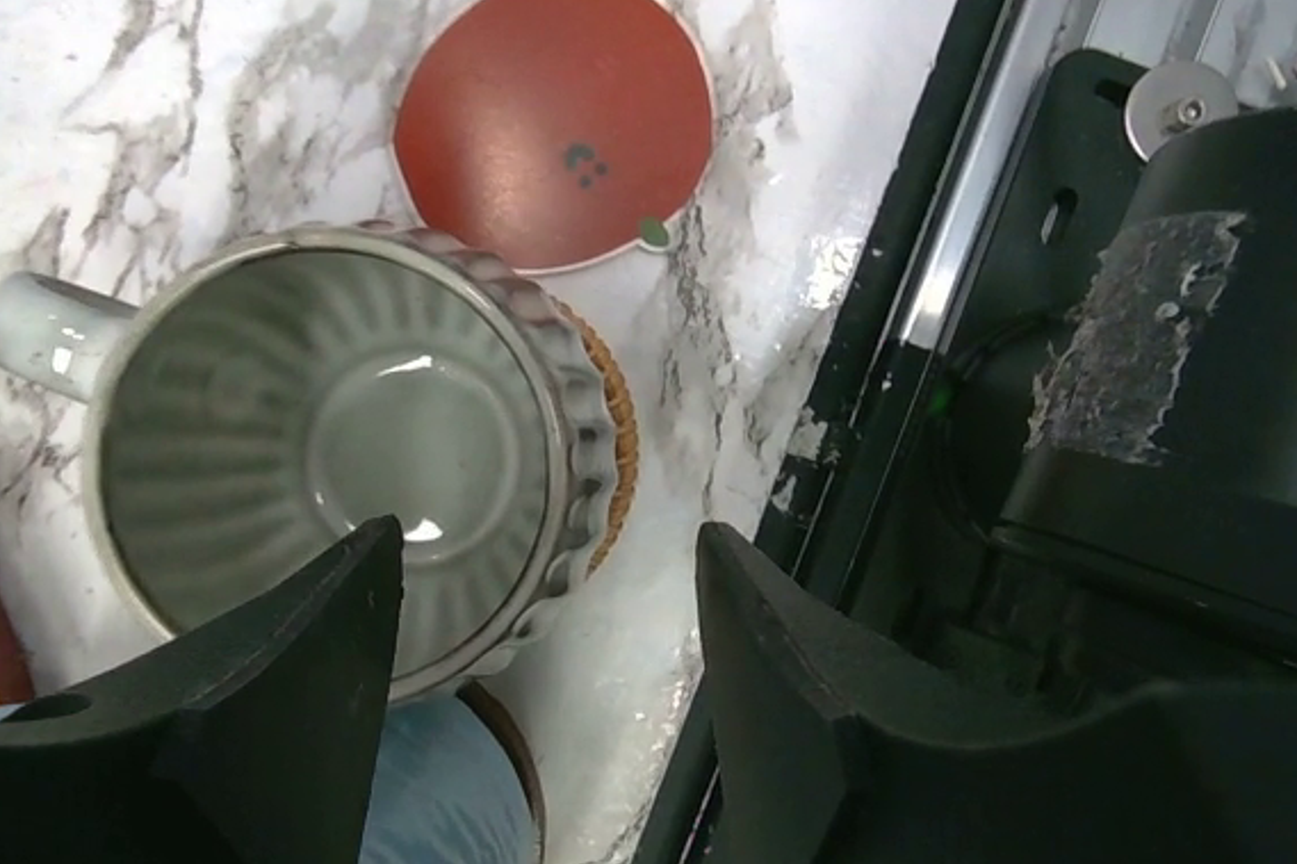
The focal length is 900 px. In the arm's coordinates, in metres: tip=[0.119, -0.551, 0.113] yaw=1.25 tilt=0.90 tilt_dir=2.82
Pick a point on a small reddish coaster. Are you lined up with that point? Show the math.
Small reddish coaster: pixel (552, 131)
Spot straight below the gripper: (549, 537)
Error right in the picture ≈ -0.003 m
Error up in the picture ≈ 0.101 m
Picture right, in the arm's axes = (cos(yaw), sin(yaw)) = (cos(1.25), sin(1.25)) = (0.315, 0.949)
Picture up, in the arm's axes = (-sin(yaw), cos(yaw)) = (-0.949, 0.315)
Move = error right × picture right + error up × picture up = -0.003 × (0.315, 0.949) + 0.101 × (-0.949, 0.315) = (-0.097, 0.029) m
Target = tip + move = (0.119, -0.551) + (-0.097, 0.029) = (0.022, -0.522) m
Distance to move = √((-0.097)² + 0.029²) = 0.101 m
Lined up (within 0.02 m)? 0.101 ≥ 0.02, so no
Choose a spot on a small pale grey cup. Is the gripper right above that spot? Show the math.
Small pale grey cup: pixel (320, 381)
Spot straight below the gripper: (549, 537)
Error right in the picture ≈ -0.062 m
Error up in the picture ≈ 0.033 m
Picture right, in the arm's axes = (cos(yaw), sin(yaw)) = (cos(1.25), sin(1.25)) = (0.315, 0.949)
Picture up, in the arm's axes = (-sin(yaw), cos(yaw)) = (-0.949, 0.315)
Move = error right × picture right + error up × picture up = -0.062 × (0.315, 0.949) + 0.033 × (-0.949, 0.315) = (-0.051, -0.048) m
Target = tip + move = (0.119, -0.551) + (-0.051, -0.048) = (0.068, -0.599) m
Distance to move = √((-0.051)² + (-0.048)²) = 0.070 m
Lined up (within 0.02 m)? 0.070 ≥ 0.02, so no
